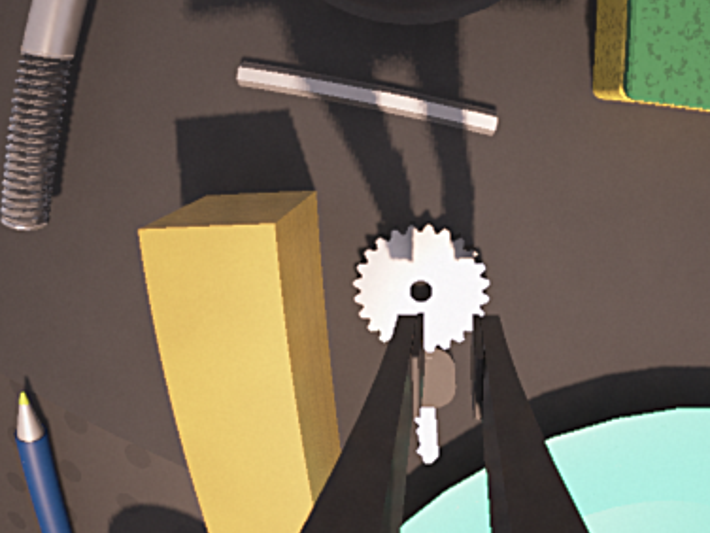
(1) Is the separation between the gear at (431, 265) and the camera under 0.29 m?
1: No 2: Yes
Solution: 2
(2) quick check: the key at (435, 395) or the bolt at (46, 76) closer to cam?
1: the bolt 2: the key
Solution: 1
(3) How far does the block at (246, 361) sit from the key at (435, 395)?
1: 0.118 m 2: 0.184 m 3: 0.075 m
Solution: 3
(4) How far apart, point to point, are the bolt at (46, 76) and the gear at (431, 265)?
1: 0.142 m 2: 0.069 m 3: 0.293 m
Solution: 1
